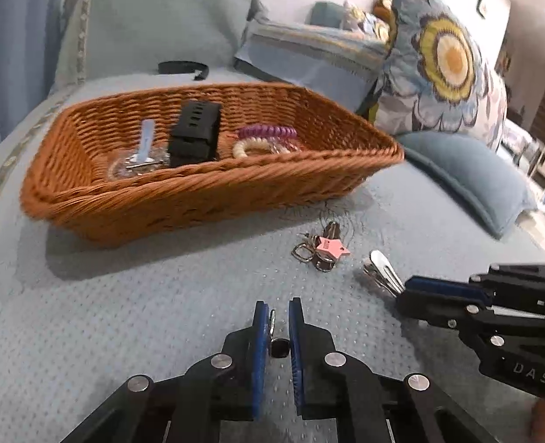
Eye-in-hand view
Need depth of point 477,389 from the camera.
approximately 11.1 centimetres

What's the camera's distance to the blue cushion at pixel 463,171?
approximately 36.0 centimetres

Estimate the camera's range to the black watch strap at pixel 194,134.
approximately 15.1 centimetres

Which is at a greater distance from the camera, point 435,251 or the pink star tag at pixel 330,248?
point 435,251

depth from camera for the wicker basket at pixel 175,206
approximately 15.3 centimetres

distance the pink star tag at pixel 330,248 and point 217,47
approximately 106.6 centimetres

